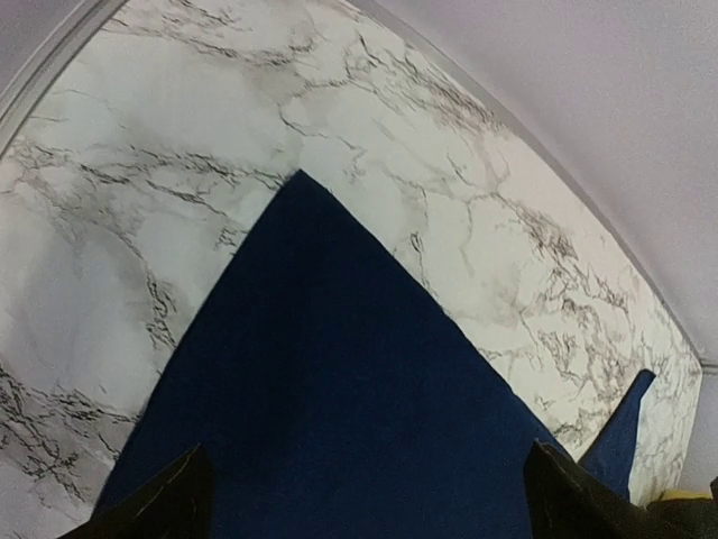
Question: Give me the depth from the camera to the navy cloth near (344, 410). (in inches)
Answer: About 8.5 inches

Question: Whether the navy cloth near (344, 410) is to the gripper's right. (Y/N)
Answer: N

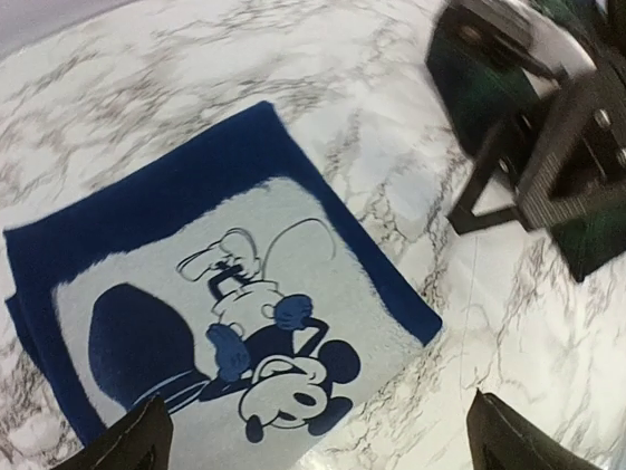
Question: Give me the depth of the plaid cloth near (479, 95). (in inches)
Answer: About 13.1 inches

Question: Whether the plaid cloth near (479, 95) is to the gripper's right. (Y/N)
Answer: Y

